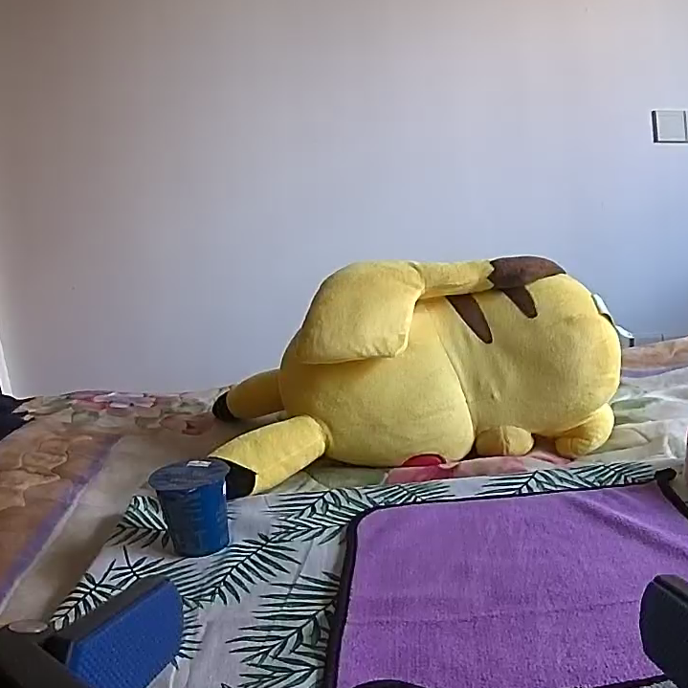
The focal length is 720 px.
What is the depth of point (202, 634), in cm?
43.3
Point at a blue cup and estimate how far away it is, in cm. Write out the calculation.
Location: (192, 510)
Edges: (187, 461), (191, 557)
Size in the image = √((191 - 187)² + (557 - 461)²) = 96 px
Real size ≈ 7.6 cm
Distance = focal length × real size / size in the image = 720 × 7.6 / 96 = 57.0 cm
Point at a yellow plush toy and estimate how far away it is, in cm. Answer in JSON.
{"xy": [438, 367], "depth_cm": 71.9}
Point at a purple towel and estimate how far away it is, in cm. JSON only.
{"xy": [505, 595], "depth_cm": 45.1}
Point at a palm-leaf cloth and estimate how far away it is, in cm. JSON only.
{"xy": [256, 595], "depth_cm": 47.8}
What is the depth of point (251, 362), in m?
1.730
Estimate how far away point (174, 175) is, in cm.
157.9
